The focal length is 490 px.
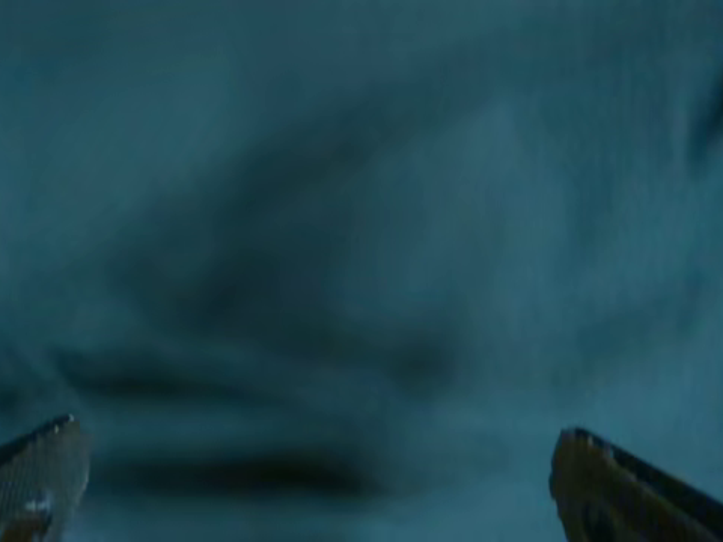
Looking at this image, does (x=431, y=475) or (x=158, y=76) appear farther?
(x=431, y=475)

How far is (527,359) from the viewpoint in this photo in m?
0.25

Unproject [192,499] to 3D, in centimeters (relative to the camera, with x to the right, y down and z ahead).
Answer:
(-8.7, 11.7, 24.2)

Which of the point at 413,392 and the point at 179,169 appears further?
the point at 413,392

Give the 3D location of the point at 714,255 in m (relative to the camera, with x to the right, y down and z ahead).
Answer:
(0.167, -0.007, 0.245)

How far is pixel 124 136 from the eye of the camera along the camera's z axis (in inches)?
7.89

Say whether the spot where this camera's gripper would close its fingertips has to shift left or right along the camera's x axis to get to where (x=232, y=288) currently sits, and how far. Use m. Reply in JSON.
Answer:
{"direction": "left", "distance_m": 0.050}

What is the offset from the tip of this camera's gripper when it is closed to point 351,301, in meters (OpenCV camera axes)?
(0.004, -0.020, 0.134)

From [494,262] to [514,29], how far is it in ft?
0.33

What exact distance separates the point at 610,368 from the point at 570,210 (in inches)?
3.30

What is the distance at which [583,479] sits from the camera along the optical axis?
8.8 cm

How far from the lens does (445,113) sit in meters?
0.21

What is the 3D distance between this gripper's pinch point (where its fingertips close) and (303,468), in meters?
0.17

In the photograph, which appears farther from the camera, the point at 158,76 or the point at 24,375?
the point at 24,375

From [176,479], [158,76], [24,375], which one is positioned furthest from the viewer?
[176,479]

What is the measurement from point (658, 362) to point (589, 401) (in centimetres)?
3.9

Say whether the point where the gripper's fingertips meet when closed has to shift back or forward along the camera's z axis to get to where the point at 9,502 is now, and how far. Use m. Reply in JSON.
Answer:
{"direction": "back", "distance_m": 0.026}

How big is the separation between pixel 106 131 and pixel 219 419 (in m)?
0.14

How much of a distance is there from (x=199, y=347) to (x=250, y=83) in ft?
0.40

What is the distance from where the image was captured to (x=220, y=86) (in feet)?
0.66

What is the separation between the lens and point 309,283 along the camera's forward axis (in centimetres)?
22.4

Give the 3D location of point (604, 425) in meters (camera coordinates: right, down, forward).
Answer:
(0.124, 0.079, 0.259)

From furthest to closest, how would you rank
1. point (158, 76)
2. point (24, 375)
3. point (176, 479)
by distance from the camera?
point (176, 479), point (24, 375), point (158, 76)

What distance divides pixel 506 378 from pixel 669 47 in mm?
164

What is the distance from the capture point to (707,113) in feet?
0.75

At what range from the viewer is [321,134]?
210mm

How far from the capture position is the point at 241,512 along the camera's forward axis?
24.7cm
